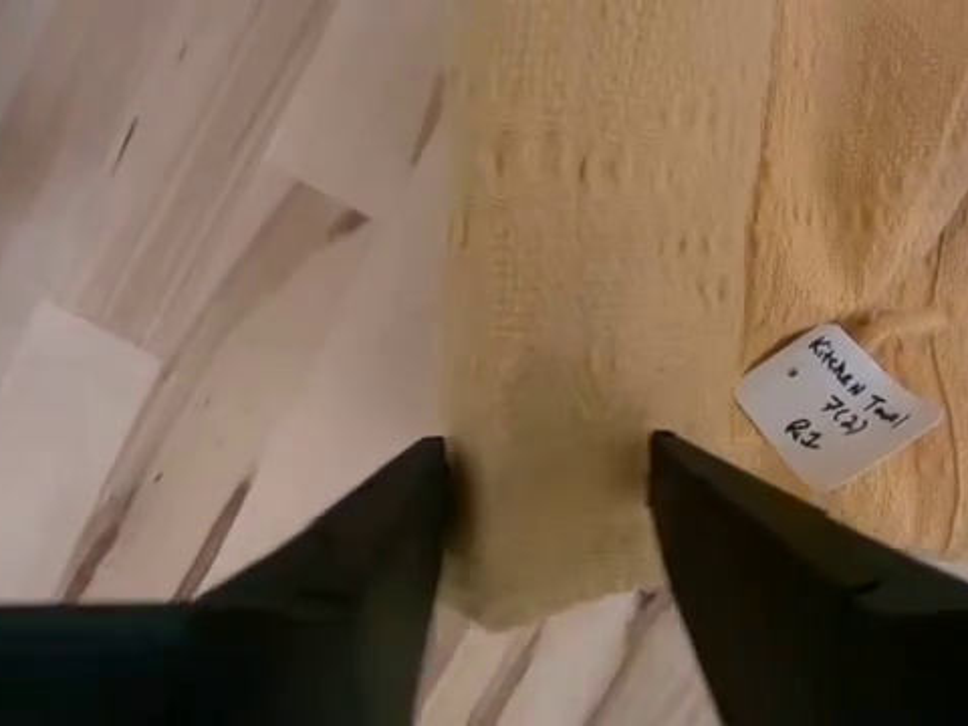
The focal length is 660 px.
### As seen from the wrist camera, should the white label be pushed left or right so that it lines up with the gripper?
left

### with the gripper stationary, does the yellow towel at (775, 170) need to move left to line up with it? Write 1 for yes and 0 for no.
1

### Will the fingertips stop short of the white label if the gripper is pushed forward 2 inches? Write 1 for yes and 0 for no.
1

